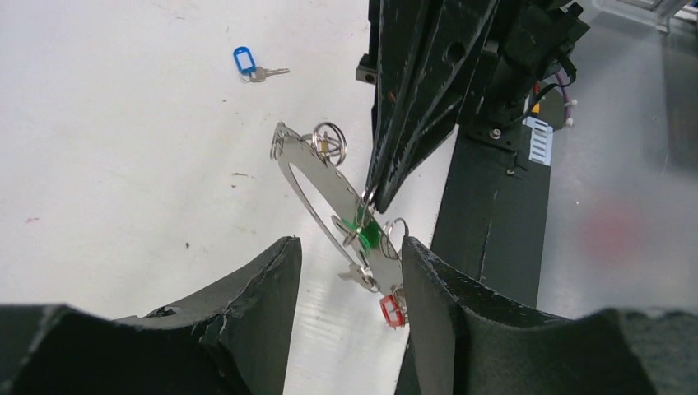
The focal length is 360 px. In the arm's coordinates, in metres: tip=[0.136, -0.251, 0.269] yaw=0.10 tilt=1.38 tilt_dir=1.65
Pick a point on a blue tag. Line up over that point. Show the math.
Blue tag: at (244, 61)
Where the gripper would land: (326, 332)
Gap right in the image: about -0.125 m
Gap up in the image: about 0.333 m
Image right, in the arm's axes = (cos(yaw), sin(yaw)) = (cos(0.10), sin(0.10)) = (0.995, 0.100)
Image up, in the arm's axes = (-sin(yaw), cos(yaw)) = (-0.100, 0.995)
Move = gap right * image right + gap up * image up = -0.125 * (0.995, 0.100) + 0.333 * (-0.100, 0.995) = (-0.158, 0.319) m
Target = tip + move = (0.136, -0.251) + (-0.158, 0.319) = (-0.022, 0.068) m
Distance to move = sqrt((-0.158)^2 + 0.319^2) = 0.356 m
Lined up already (within 0.02 m)? 0.356 >= 0.02, so no
